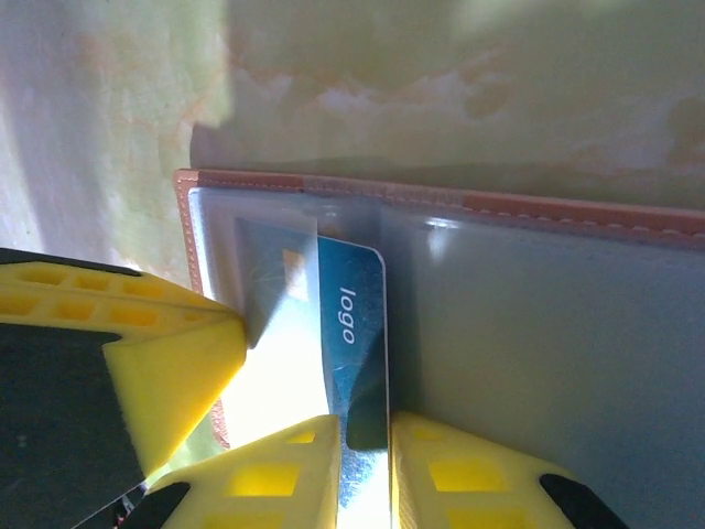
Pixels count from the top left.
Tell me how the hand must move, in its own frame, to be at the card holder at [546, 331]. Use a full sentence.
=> The displacement from the fingertips to the card holder at [546, 331] in the end-effector frame is 2.9cm to the right, 3.3cm up and 1.1cm back.
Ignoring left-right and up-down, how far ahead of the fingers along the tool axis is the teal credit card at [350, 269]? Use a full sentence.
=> Only counting the approach direction, the teal credit card at [350, 269] is forward of the fingertip plane by 0.9cm.
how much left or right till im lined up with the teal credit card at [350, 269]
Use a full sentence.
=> Centering the tool tip on the teal credit card at [350, 269] calls for a sideways translation of 0.3cm to the left.
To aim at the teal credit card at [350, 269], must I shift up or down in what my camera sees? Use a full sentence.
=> For the fingers to point right at the teal credit card at [350, 269], the wrist-cam view says move up.
